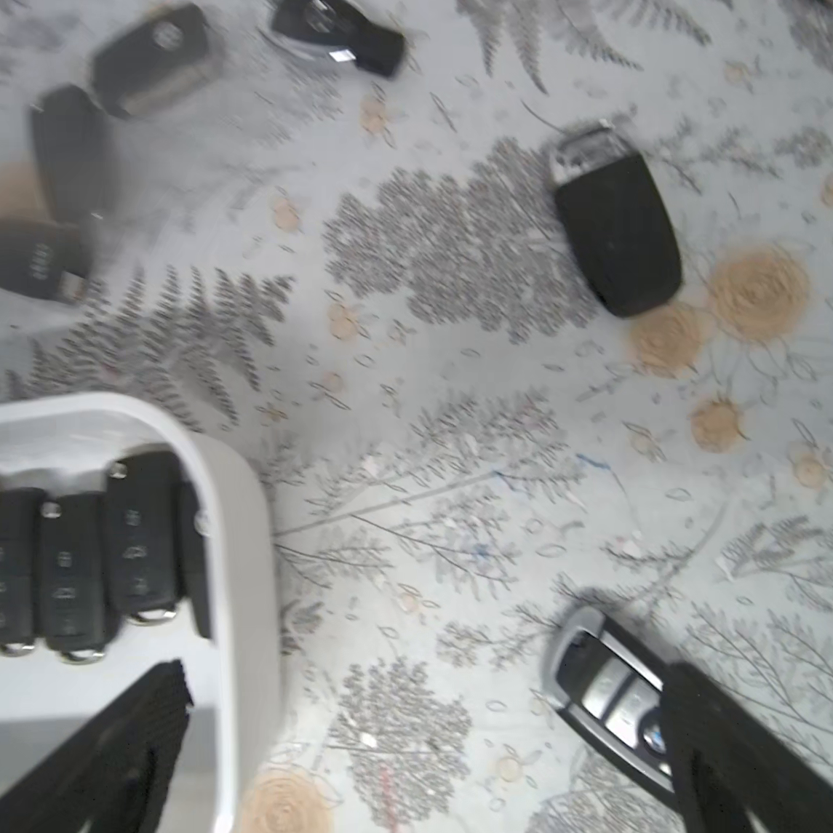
Input: Gripper aimed at the black Audi key fob @ <610, 206>, within 0.05 m? Return JSON.
Output: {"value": false}
Input: Would the gripper still be short of the black Audi key fob @ <610, 206> after advancing 0.21 m in the direction it points? Return JSON.
Output: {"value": false}
